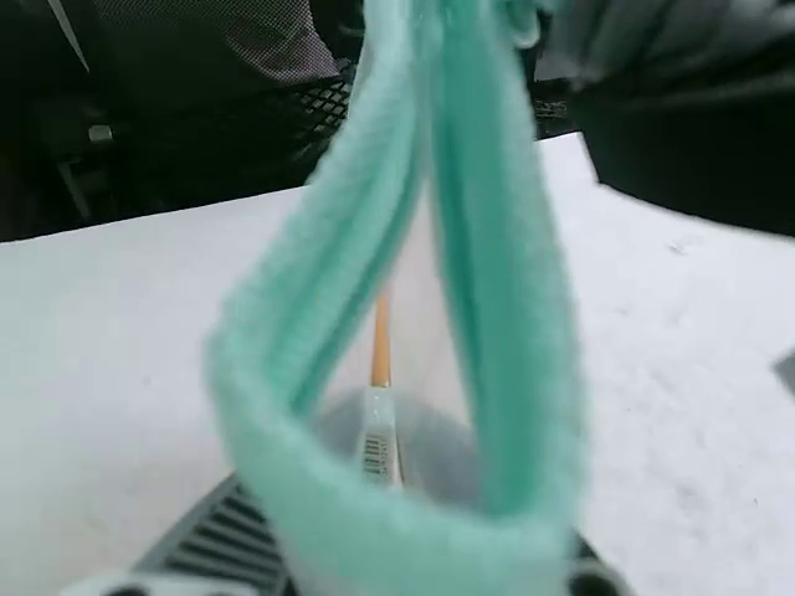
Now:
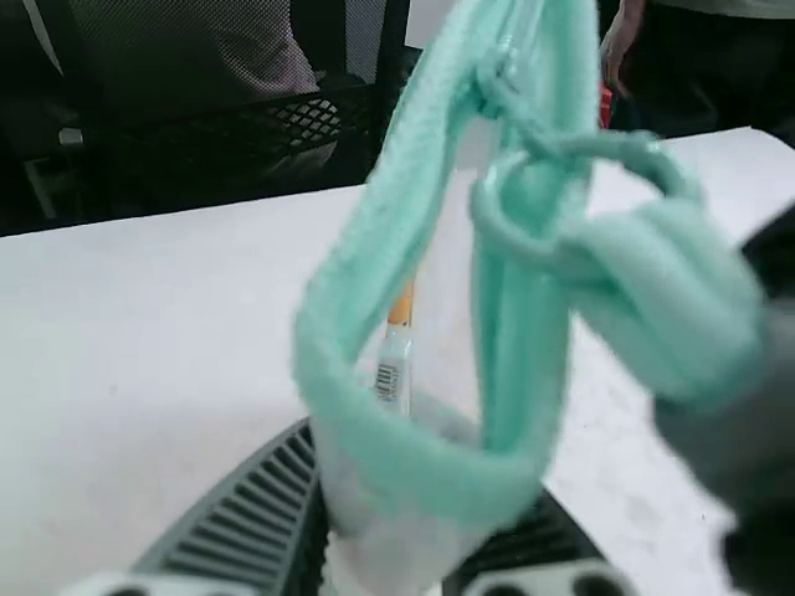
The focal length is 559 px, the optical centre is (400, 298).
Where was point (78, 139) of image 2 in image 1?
[108, 136]
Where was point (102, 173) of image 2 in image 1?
[130, 169]
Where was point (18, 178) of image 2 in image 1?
[52, 178]
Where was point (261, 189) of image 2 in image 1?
[287, 178]
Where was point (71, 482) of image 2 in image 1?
[106, 476]
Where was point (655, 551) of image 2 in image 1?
[705, 538]
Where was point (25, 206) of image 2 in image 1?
[61, 206]
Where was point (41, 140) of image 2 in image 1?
[73, 139]
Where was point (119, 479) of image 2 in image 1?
[153, 473]
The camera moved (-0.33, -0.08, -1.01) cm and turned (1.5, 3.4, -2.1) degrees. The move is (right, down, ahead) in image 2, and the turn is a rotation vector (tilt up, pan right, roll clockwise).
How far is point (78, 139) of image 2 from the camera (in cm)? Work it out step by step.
In image 1: (108, 136)
Lens distortion: small
With the camera's turn undone = (108, 136) rotated by (-1.5, -3.4, 2.1) degrees = (73, 135)
Parallax in x = 73 - 78 = -5 px, too small to triangulate
Estimated depth ~ 61.8 cm
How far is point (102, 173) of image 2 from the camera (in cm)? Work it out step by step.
In image 1: (130, 169)
Lens distortion: small
With the camera's turn undone = (130, 169) rotated by (-1.5, -3.4, 2.1) degrees = (94, 170)
Parallax in x = 94 - 102 = -8 px, too small to triangulate
Estimated depth ~ 64.8 cm
